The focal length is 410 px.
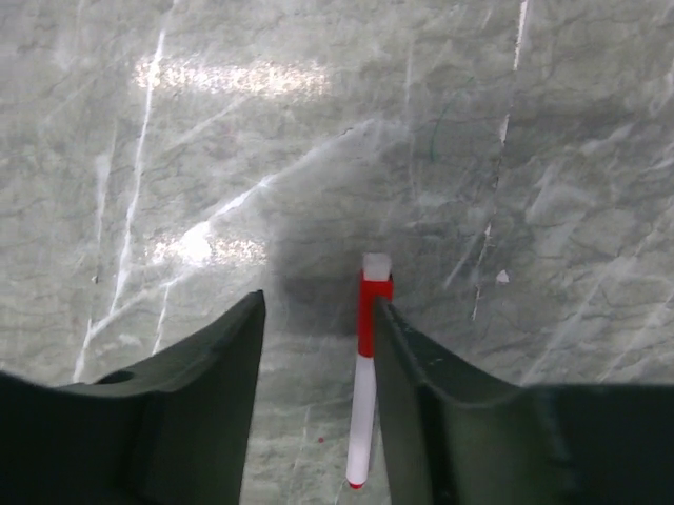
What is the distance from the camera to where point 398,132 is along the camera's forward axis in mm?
147

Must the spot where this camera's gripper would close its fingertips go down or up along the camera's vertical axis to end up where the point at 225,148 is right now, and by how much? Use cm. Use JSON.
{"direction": "up", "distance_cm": 5.7}

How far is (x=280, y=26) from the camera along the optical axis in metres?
0.14

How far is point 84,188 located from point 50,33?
5.4cm

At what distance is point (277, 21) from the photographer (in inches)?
5.42

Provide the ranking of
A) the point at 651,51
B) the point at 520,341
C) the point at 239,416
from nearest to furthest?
the point at 239,416, the point at 651,51, the point at 520,341

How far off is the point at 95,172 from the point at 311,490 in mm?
172

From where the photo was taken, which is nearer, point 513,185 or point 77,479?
point 77,479

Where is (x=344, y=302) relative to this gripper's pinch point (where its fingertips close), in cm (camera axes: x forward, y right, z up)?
(1.9, 1.0, -0.2)

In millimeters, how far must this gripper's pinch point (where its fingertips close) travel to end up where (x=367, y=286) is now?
19

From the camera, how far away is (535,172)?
15.0 cm

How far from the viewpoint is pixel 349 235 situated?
0.16 m

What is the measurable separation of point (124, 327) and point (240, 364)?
0.09 metres

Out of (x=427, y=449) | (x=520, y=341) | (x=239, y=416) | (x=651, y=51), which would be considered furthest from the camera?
(x=520, y=341)

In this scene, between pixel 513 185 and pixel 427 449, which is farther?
pixel 513 185

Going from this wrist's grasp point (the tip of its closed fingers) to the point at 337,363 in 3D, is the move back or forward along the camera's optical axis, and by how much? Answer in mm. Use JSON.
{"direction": "forward", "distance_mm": 28}

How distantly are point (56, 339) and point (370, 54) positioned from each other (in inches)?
6.86

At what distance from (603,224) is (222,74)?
0.15m

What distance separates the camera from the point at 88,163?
0.15m

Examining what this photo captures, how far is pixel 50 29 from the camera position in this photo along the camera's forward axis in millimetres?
140

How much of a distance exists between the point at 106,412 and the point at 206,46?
13.0 centimetres

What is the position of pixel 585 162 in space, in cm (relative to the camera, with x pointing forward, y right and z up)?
(14.8, 9.1, 3.4)

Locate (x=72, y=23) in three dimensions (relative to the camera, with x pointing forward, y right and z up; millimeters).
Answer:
(140, -90, 79)

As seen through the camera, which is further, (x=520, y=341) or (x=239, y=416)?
(x=520, y=341)

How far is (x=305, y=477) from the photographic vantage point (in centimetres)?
19.7

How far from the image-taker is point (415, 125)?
146 millimetres

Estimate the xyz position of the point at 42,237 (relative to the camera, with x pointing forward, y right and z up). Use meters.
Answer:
(0.164, -0.118, 0.007)
